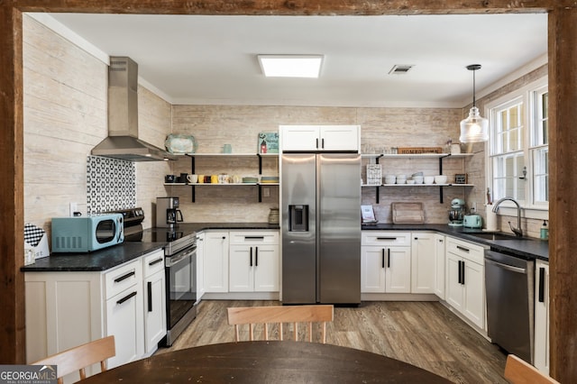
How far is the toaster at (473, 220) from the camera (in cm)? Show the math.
Edges: (462, 221), (482, 221)
Physical size ~ 23.4 cm
Size in the image = 482 - 462 = 20 px
Focal length ~ 330 px
Depth = focal length * physical size / size in the image = 330 * 23.4 / 20 = 386.1 cm
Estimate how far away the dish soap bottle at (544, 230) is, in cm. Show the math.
Edges: (544, 220), (544, 239)
Physical size ~ 17.9 cm
Size in the image = 239 - 220 = 19 px
Depth = focal length * physical size / size in the image = 330 * 17.9 / 19 = 310.9 cm
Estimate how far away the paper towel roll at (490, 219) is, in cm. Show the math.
Edges: (491, 204), (491, 231)
Physical size ~ 30.3 cm
Size in the image = 231 - 204 = 27 px
Depth = focal length * physical size / size in the image = 330 * 30.3 / 27 = 370.3 cm
